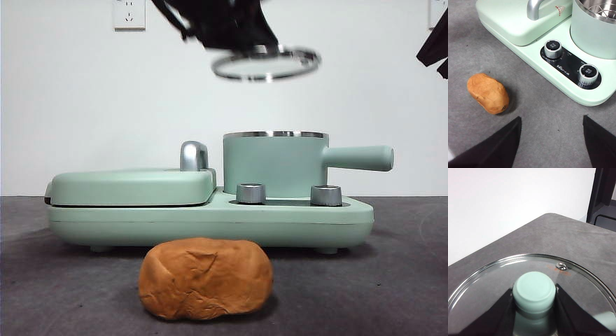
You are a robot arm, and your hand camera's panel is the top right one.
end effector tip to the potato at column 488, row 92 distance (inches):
8
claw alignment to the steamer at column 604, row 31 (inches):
3 right / 2 up
